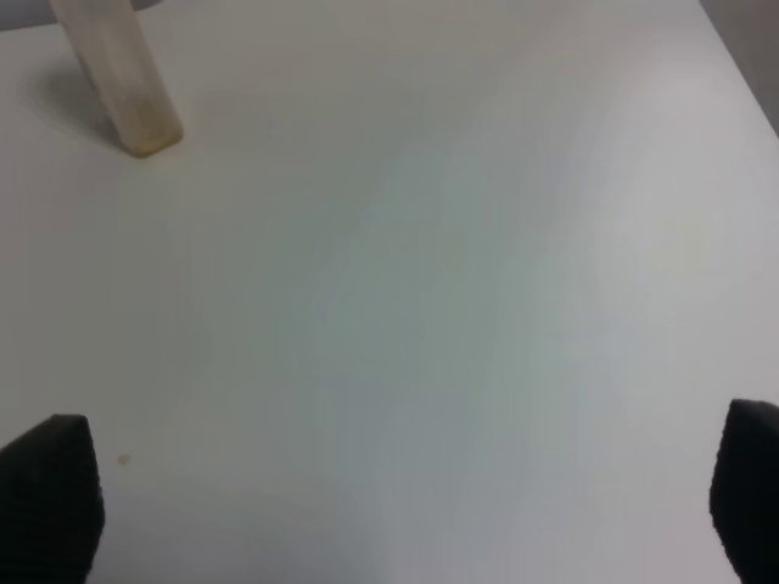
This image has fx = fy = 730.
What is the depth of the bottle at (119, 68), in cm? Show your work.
Actual size ≈ 4.0 cm
Opposite edges: (91, 82), (150, 53)
Apparent size = sqrt((150 - 91)^2 + (82 - 53)^2) = 66 px
Depth = focal length * actual size / apparent size = 730 * 4.0 / 66 = 44.2 cm
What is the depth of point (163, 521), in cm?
34.3
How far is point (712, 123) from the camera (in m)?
0.478
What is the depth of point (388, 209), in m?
0.454
